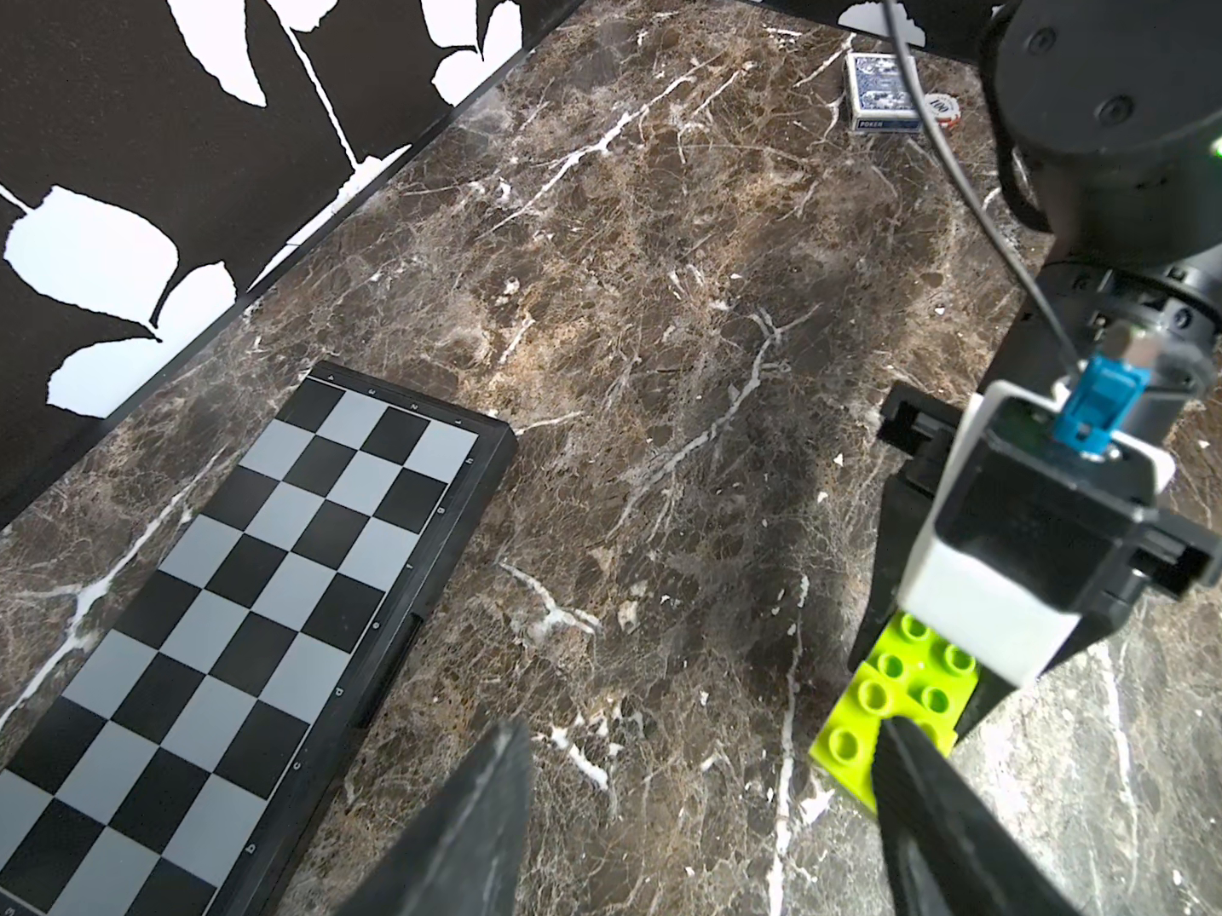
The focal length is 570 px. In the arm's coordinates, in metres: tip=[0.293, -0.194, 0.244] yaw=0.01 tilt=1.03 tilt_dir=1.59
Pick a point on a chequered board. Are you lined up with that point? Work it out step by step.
Chequered board: pixel (141, 818)
Going straight down, the gripper lands at: (705, 783)
Gap right in the picture ≈ -0.255 m
Gap up in the picture ≈ -0.012 m
Picture right, in the arm's axes = (cos(yaw), sin(yaw)) = (cos(0.01), sin(0.01)) = (1.000, 0.010)
Picture up, in the arm's axes = (-sin(yaw), cos(yaw)) = (-0.010, 1.000)
Move = gap right · picture right + gap up · picture up = -0.255 · (1.000, 0.010) + (-0.012) · (-0.010, 1.000) = (-0.255, -0.015) m
Goal = tip + move = (0.293, -0.194) + (-0.255, -0.015) = (0.038, -0.209) m
Length of the move = √((-0.255)² + (-0.015)²) = 0.255 m
Lined up (within 0.02 m)? 0.255 ≥ 0.02, so no
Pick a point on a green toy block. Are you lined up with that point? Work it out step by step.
Green toy block: pixel (919, 676)
Going straight down, the gripper lands at: (705, 783)
Gap right in the picture ≈ 0.075 m
Gap up in the picture ≈ 0.025 m
Picture right, in the arm's axes = (cos(yaw), sin(yaw)) = (cos(0.01), sin(0.01)) = (1.000, 0.010)
Picture up, in the arm's axes = (-sin(yaw), cos(yaw)) = (-0.010, 1.000)
Move = gap right · picture right + gap up · picture up = 0.075 · (1.000, 0.010) + 0.025 · (-0.010, 1.000) = (0.075, 0.026) m
Goal = tip + move = (0.293, -0.194) + (0.075, 0.026) = (0.368, -0.168) m
Length of the move = √(0.075² + 0.026²) = 0.079 m
Lined up (within 0.02 m)? 0.079 ≥ 0.02, so no
